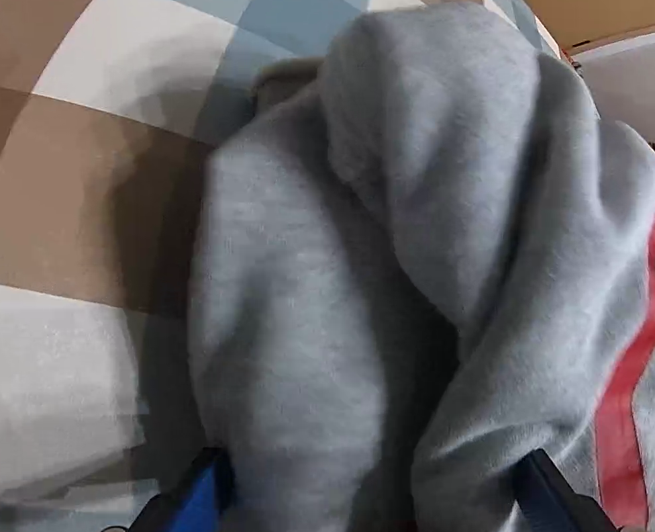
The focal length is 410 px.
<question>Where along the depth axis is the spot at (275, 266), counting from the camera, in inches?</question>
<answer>4.0in</answer>
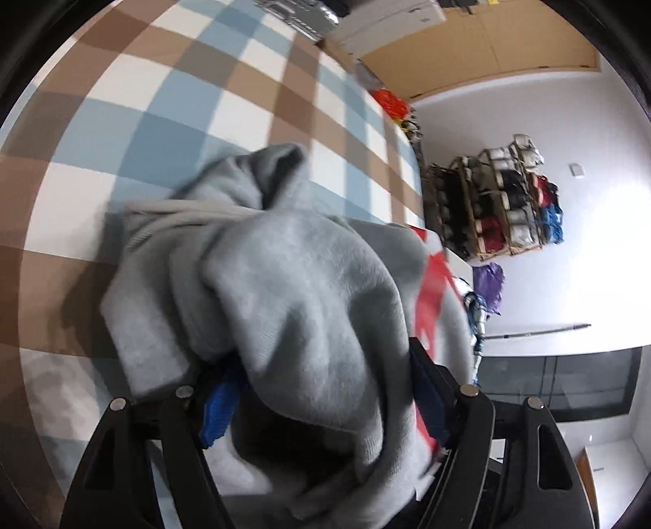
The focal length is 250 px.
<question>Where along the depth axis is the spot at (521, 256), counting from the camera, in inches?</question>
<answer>45.5in</answer>
